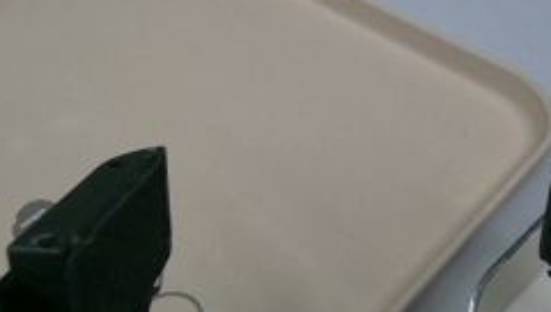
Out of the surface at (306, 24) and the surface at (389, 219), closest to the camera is the surface at (389, 219).
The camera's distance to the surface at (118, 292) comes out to 76 mm.
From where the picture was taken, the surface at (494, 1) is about 263 mm away.
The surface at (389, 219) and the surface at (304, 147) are 47 mm apart.
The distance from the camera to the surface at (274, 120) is 216 mm.
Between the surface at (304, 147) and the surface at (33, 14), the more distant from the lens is the surface at (33, 14).
